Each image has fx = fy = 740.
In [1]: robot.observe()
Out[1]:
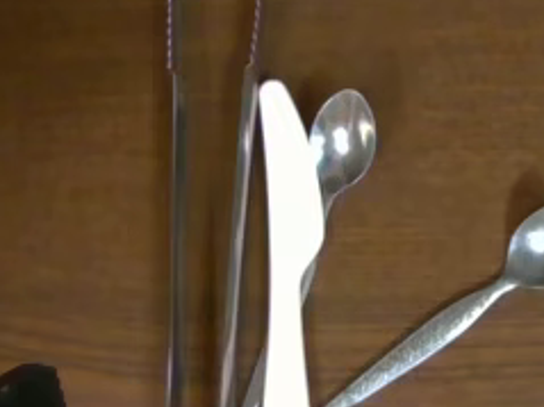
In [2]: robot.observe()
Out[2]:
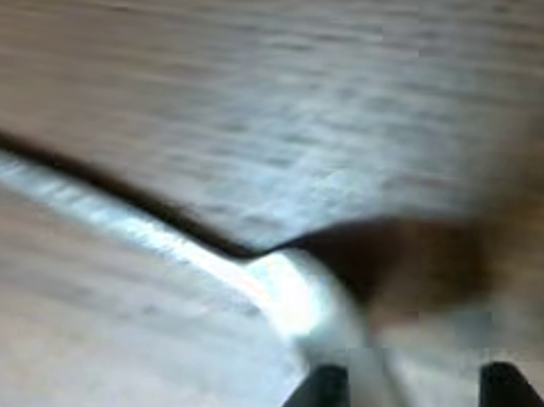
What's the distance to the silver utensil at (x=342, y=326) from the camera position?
11.0cm
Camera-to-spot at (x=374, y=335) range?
11.1cm
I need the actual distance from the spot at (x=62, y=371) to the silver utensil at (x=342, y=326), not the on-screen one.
9.2cm
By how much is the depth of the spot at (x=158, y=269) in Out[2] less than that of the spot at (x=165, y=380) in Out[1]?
18.0cm
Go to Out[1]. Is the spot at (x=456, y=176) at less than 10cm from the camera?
no
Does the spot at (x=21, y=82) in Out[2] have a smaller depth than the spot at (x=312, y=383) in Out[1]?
yes
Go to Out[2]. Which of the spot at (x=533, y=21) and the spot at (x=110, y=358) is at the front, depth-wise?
the spot at (x=533, y=21)
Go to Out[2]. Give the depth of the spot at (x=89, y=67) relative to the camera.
11.3cm
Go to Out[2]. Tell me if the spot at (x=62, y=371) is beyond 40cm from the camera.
no
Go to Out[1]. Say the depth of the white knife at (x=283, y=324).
30.2cm
